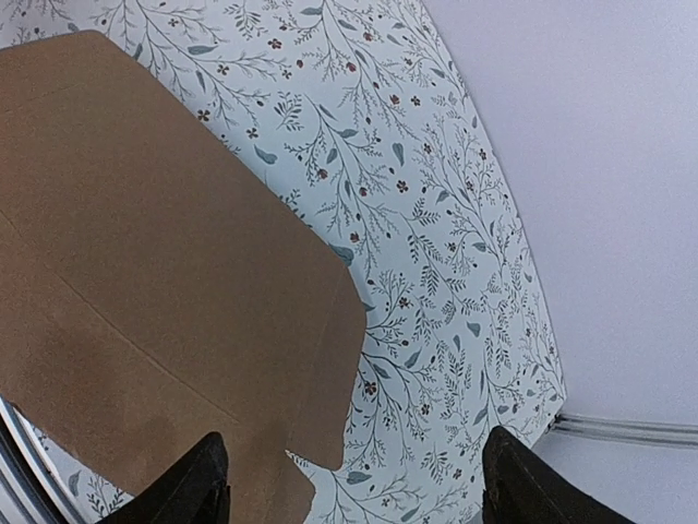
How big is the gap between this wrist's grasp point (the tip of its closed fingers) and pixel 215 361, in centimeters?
11.3

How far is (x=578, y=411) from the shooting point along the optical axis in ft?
1.984

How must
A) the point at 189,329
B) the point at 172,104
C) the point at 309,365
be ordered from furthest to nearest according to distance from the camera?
the point at 172,104 > the point at 309,365 > the point at 189,329

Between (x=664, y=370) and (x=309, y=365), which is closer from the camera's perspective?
(x=309, y=365)

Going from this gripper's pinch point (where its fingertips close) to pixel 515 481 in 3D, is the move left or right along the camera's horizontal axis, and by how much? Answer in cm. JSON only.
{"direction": "right", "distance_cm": 3.7}

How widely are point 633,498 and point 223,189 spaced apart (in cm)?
69.2

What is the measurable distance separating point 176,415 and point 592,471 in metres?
0.674

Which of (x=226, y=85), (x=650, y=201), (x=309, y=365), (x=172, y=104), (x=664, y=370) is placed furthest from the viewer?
(x=664, y=370)

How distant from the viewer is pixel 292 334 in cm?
23.4

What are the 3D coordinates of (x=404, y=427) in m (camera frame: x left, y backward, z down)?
(-0.063, -0.409, 0.199)

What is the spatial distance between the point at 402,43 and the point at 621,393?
2.299 ft

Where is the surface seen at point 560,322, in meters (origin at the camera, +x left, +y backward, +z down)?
(-0.375, -0.588, 0.112)

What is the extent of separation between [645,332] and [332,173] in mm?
536

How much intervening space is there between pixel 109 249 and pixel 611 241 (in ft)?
1.968

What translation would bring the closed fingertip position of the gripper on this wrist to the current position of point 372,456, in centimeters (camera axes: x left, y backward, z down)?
(-2.4, -28.9, 17.1)

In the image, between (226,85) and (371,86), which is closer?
(226,85)

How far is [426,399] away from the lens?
0.432 meters

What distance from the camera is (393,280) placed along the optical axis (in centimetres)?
42.7

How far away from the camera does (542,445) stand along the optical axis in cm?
60.9

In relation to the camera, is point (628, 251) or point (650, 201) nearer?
point (650, 201)

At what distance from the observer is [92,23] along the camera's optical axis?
274mm

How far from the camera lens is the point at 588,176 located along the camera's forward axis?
18.23 inches

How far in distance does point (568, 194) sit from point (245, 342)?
0.517 m

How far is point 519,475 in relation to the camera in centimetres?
6.8

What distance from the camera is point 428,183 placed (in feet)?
1.570

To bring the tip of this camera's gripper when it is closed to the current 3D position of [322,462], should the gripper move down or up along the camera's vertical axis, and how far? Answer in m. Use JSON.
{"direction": "down", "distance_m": 0.071}

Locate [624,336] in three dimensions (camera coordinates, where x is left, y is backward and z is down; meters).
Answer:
(-0.451, -0.490, 0.127)
